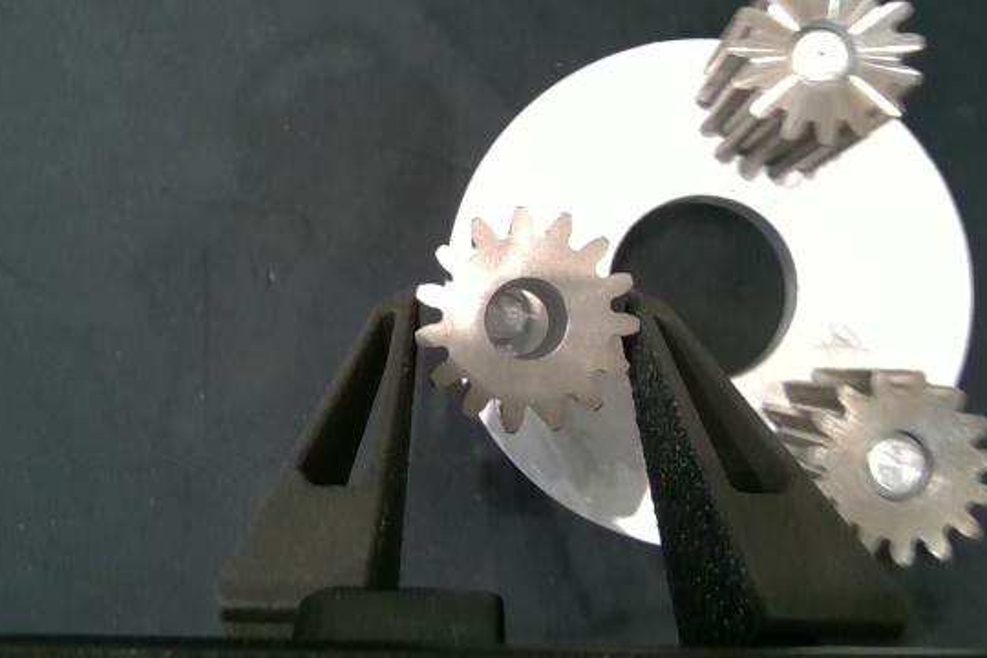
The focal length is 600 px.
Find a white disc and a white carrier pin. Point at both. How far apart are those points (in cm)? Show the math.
White disc: at (881, 275), depth ≈ 16.0 cm
White carrier pin: at (896, 463), depth ≈ 13.2 cm
Offset in the image plane ≈ 4.8 cm
Depth offset = 16.0 - 13.2 = 2.8 cm
Total distance = √(offset in the image plane² + depth offset²) = √(4.8² + 2.8²) = 5.6 cm
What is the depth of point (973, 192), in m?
0.168
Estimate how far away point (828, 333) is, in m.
0.160
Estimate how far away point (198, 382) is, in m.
0.177
